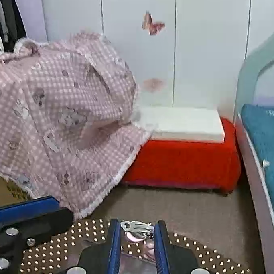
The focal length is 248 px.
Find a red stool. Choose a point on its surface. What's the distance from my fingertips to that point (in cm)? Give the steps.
Where the fingertips would meet: pixel (138, 233), depth ≈ 12.9 cm
Red stool: pixel (185, 157), depth ≈ 123.1 cm
Forward = object depth - fingertip depth = 123.1 - 12.9 = 110.2 cm
Right of the fingertips ≈ 24.5 cm
Down from the fingertips ≈ -7.6 cm
Straight-line distance = sqrt(forward^2 + right^2 + down^2) = sqrt(110.2^2 + 24.5^2 + (-7.6)^2) = 113.1 cm
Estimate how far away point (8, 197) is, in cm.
107.8
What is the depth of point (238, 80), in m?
1.270
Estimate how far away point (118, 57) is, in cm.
107.7
